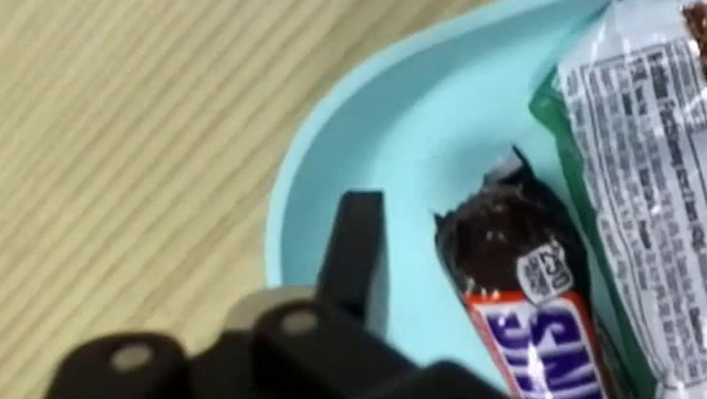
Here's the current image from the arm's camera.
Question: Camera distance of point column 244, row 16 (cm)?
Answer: 23.1 centimeters

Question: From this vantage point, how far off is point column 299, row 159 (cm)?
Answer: 20.6 centimeters

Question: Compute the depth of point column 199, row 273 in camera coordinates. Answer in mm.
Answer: 267 millimeters

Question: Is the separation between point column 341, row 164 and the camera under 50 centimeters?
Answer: Yes

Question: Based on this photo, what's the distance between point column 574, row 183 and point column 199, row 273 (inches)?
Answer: 4.4 inches

